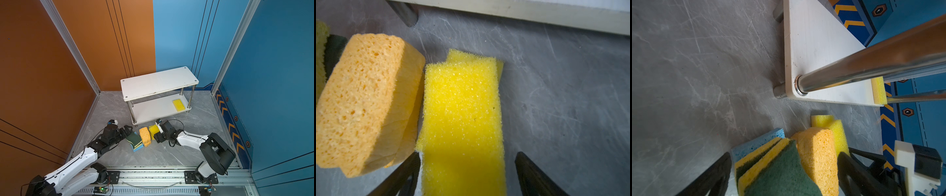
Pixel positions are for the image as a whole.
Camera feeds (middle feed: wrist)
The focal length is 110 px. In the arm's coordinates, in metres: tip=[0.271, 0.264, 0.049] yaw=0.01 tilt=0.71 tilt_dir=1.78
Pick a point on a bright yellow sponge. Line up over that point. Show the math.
Bright yellow sponge: pixel (462, 110)
Where the gripper would land: (468, 157)
Offset right in the image ≈ -0.003 m
Offset up in the image ≈ 0.037 m
Image right, in the arm's axes = (cos(yaw), sin(yaw)) = (cos(0.01), sin(0.01)) = (1.000, 0.010)
Image up, in the arm's axes = (-sin(yaw), cos(yaw)) = (-0.010, 1.000)
Move = offset right · image right + offset up · image up = -0.003 · (1.000, 0.010) + 0.037 · (-0.010, 1.000) = (-0.003, 0.037) m
Target = tip + move = (0.271, 0.264) + (-0.003, 0.037) = (0.268, 0.301) m
Length of the move = √((-0.003)² + 0.037²) = 0.037 m
Lined up already (within 0.02 m)? 0.037 ≥ 0.02, so no
